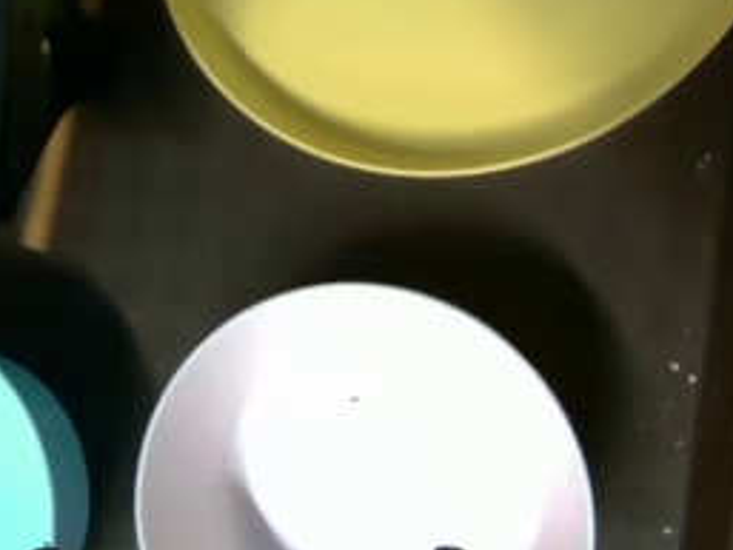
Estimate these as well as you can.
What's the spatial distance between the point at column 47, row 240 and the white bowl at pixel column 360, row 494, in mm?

138 millimeters

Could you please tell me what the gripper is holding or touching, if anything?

The gripper doesn't appear to be holding or touching anything in view.

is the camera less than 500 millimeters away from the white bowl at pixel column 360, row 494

Yes

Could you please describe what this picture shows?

Seen from above, a white bowl, a yellow bowl-like dish and part of a turquoise round object sit on a dark surface with a few pale specks, with a small tan object near the left edge.

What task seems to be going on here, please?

It isn't certain, but the task may involve picking up or arranging the bowls.

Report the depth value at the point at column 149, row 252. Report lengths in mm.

305 millimeters

